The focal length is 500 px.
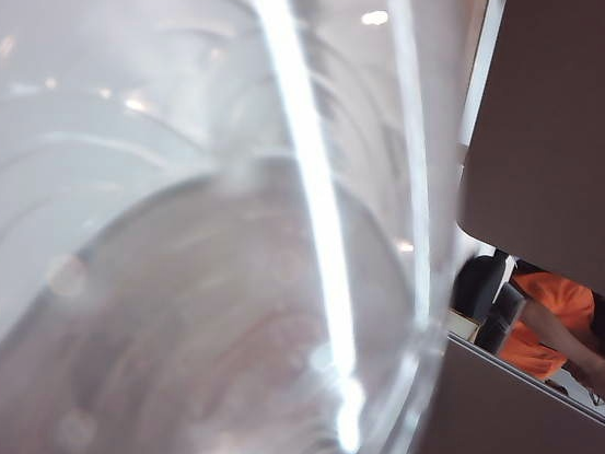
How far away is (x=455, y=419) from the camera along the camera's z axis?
2.658ft

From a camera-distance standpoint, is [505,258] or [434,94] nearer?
[434,94]

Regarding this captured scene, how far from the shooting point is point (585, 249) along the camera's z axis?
52.9 cm

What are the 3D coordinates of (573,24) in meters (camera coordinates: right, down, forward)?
(0.239, -0.178, 0.438)

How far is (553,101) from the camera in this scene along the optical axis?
48.1cm

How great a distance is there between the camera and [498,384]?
720 millimetres

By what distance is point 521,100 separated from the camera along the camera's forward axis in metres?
0.501

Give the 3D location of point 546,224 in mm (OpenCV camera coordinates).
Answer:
(267, -2, 546)

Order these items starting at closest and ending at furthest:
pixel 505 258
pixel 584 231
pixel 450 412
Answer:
pixel 584 231 → pixel 450 412 → pixel 505 258

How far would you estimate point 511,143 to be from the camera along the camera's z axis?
52.9cm

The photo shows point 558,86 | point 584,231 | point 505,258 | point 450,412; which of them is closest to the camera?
point 558,86

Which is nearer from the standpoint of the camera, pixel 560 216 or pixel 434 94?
pixel 434 94

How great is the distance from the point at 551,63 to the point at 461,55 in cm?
8.3

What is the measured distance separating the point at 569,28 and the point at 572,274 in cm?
26.1

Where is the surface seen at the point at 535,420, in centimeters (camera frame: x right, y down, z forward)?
(32.6, 27.1, 69.8)

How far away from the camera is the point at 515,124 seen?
516 millimetres

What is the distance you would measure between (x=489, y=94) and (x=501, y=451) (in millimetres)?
553

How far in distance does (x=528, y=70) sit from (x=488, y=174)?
4.85 inches

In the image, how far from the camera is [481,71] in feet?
1.799

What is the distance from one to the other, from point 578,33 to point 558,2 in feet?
0.105

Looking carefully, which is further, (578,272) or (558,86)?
(578,272)

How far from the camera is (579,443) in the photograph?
66.1 centimetres

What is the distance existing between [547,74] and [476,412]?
1.729 ft
